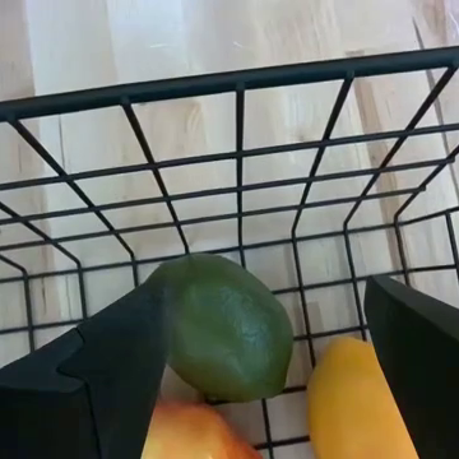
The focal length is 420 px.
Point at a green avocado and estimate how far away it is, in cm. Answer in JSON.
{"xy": [221, 327], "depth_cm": 16.7}
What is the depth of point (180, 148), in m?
0.23
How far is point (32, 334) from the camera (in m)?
0.21
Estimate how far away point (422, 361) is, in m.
0.08
